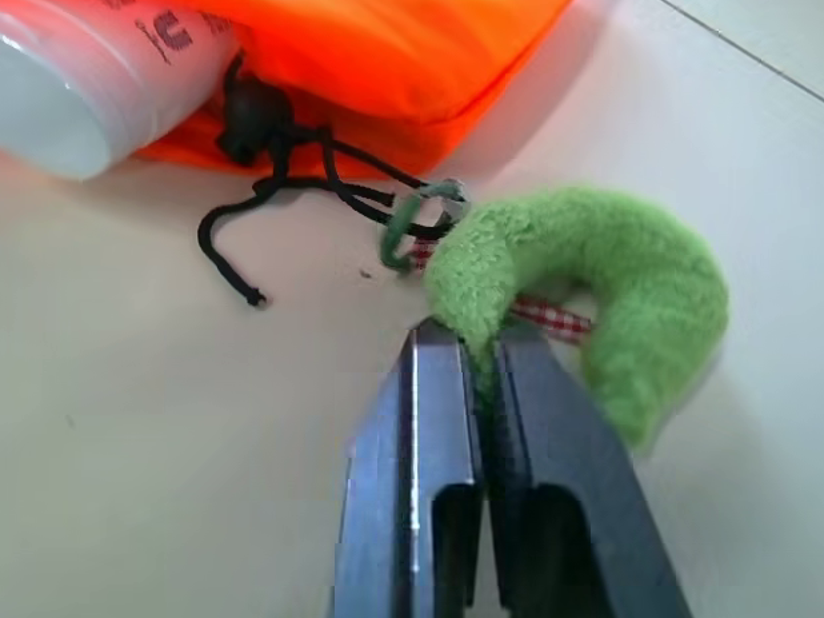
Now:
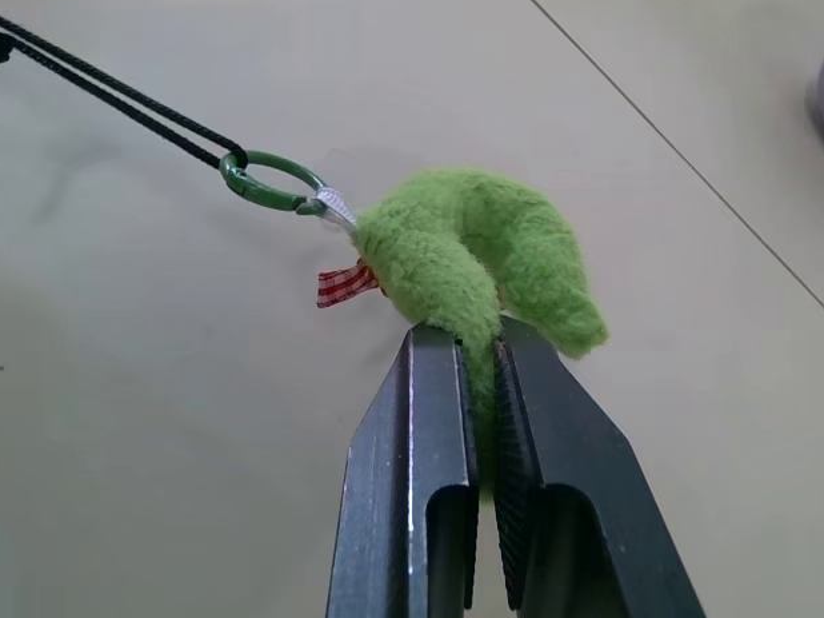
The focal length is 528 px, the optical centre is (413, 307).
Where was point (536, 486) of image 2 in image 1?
on the gripper
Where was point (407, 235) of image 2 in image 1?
moved
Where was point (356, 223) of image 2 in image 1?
moved
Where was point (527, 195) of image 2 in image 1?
moved
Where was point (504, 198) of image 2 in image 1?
moved
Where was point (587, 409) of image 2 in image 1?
on the gripper
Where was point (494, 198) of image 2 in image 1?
moved
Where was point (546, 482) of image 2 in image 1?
on the gripper
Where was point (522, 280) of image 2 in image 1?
moved
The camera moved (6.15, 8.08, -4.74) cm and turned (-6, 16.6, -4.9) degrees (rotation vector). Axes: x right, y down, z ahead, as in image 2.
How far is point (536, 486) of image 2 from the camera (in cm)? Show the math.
In image 1: it moves with the camera, so can't triangulate
Estimated depth ≈ 6.0 cm
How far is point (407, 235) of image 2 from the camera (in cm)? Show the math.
In image 1: it moved, so can't triangulate
Estimated depth ≈ 9.7 cm
